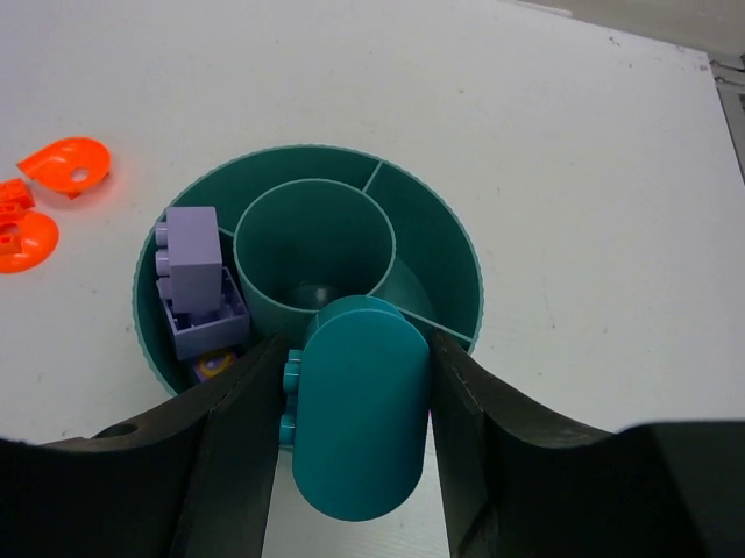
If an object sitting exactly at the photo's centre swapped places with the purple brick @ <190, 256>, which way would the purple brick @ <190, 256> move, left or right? right
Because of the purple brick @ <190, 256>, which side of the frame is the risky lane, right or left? left
